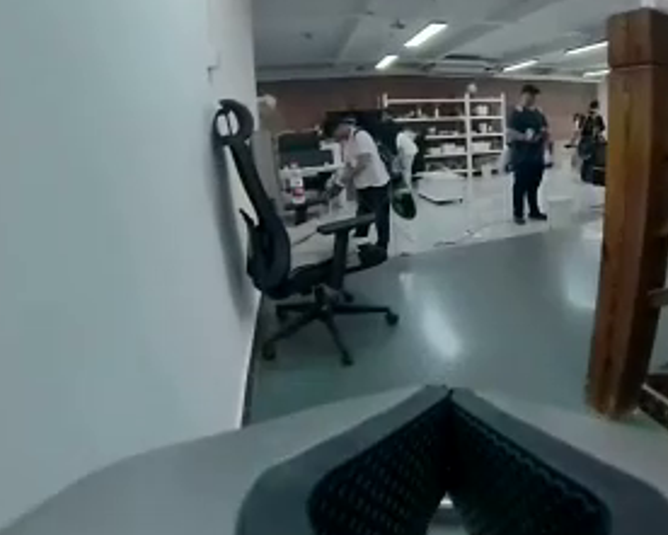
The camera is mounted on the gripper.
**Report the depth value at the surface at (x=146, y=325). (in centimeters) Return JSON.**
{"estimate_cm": 74.9}

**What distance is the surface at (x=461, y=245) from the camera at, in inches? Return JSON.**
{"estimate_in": 114.0}

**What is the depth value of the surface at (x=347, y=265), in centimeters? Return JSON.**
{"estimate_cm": 157.1}

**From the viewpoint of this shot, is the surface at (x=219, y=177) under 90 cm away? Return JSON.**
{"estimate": false}

